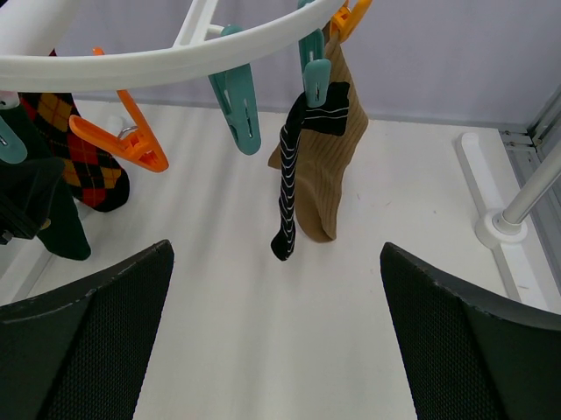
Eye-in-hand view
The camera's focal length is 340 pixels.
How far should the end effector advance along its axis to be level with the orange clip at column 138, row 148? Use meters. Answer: about 0.060 m
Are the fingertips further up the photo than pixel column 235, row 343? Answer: yes
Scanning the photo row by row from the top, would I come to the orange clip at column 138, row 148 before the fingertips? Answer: yes
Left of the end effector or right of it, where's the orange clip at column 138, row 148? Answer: left
